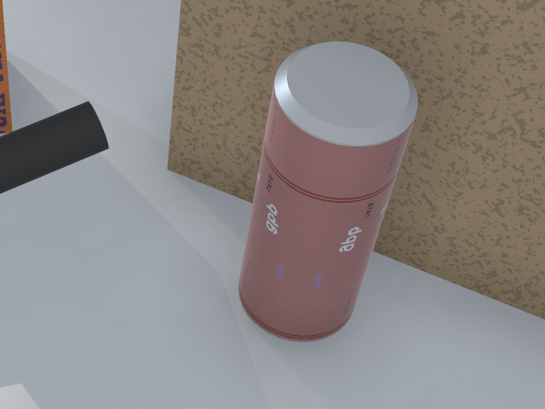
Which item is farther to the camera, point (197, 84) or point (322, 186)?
point (197, 84)

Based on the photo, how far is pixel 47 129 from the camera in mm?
450

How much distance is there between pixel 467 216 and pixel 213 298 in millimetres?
118

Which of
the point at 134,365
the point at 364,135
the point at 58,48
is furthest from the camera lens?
the point at 58,48

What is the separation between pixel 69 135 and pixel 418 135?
0.144 metres

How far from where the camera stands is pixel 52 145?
0.449 metres

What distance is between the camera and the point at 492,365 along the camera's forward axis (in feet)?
1.608

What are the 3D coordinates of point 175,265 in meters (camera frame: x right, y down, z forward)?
(-0.044, 0.028, 0.503)

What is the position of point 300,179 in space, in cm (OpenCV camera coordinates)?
(1.0, -0.9, 40.4)

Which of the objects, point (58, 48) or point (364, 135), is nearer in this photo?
point (364, 135)

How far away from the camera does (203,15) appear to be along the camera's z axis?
46.1cm

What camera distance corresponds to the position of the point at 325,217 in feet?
1.362

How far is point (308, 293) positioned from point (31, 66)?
0.215m

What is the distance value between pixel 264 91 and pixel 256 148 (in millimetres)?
36

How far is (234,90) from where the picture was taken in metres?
0.485

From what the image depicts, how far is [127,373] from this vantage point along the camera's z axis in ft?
1.522

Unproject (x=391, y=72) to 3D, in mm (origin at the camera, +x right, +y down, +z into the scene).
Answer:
(44, -49, 406)

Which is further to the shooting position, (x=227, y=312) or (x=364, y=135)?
(x=227, y=312)

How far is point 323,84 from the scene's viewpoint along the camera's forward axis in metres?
0.397

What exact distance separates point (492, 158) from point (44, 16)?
0.892ft

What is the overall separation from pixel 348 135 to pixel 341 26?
70 millimetres

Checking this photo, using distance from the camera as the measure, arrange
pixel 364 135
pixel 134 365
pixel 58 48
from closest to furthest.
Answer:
pixel 364 135
pixel 134 365
pixel 58 48

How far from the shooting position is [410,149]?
0.469 metres
